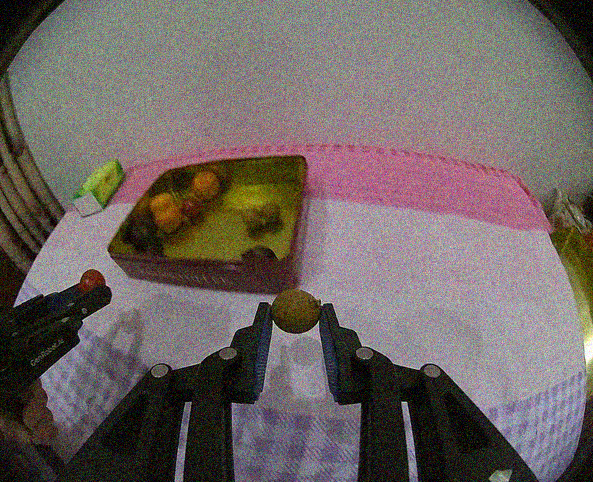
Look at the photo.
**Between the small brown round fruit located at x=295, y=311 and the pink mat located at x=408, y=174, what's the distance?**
31.3 cm

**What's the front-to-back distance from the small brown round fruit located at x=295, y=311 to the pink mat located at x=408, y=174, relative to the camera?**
20.7 cm

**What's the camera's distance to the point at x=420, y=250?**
23.0 cm

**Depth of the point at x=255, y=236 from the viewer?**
26.6 cm

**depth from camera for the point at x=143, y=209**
27.7 cm

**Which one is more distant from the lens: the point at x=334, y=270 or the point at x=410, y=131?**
the point at x=410, y=131

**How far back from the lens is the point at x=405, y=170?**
32.4 cm

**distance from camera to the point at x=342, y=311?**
19.8 cm

